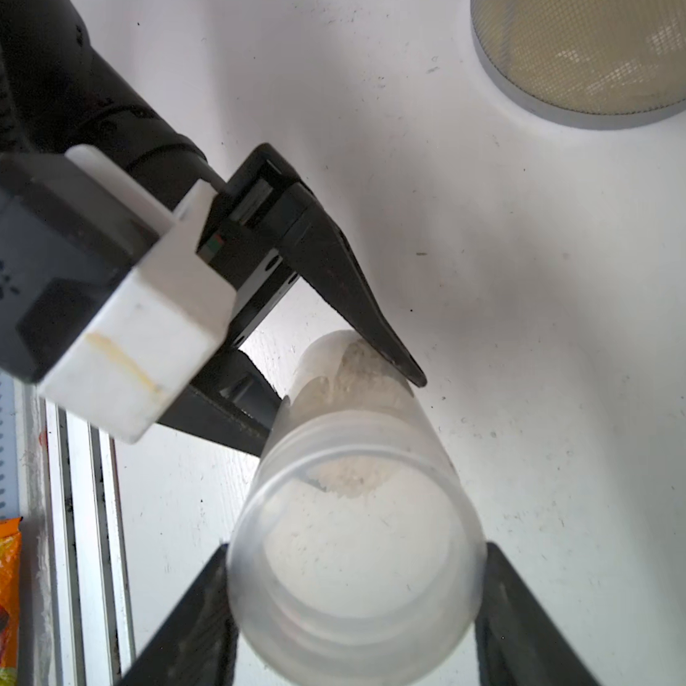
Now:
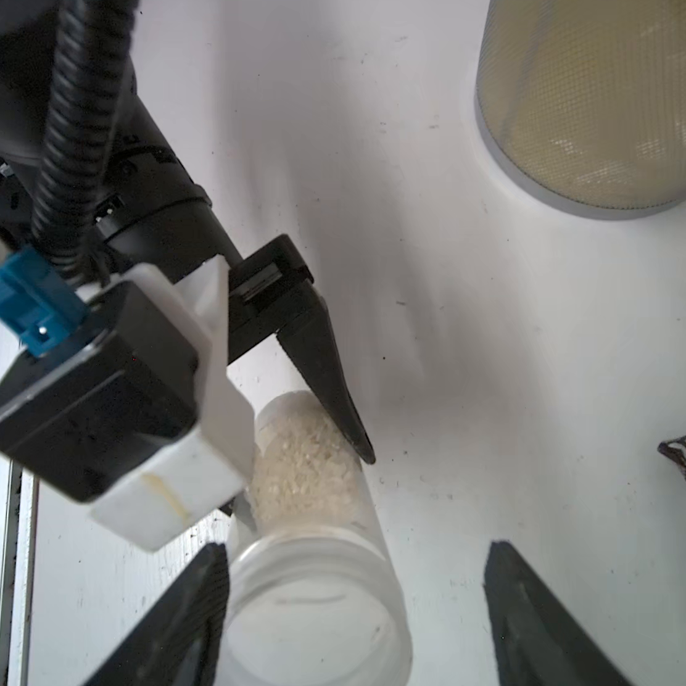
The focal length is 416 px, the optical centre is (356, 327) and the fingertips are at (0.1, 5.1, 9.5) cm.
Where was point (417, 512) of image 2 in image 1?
[462, 453]
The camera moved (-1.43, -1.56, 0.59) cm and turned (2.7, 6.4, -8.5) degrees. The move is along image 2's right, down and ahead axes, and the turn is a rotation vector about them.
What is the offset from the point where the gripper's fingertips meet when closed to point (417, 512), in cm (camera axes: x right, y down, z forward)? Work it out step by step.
In image 1: (462, 453)
Lens distortion: small, but non-square pixels can throw off triangulation
Depth by eye: about 29.2 cm
Right of the camera: about 4.3 cm
Down from the camera: about 12.2 cm
From the fingertips = (right, down, depth) - fingertips = (4.3, 12.2, 29.2) - (0.1, 5.1, 9.5) = (4.2, 7.1, 19.7) cm
Would closing now pinch that exact spot? no
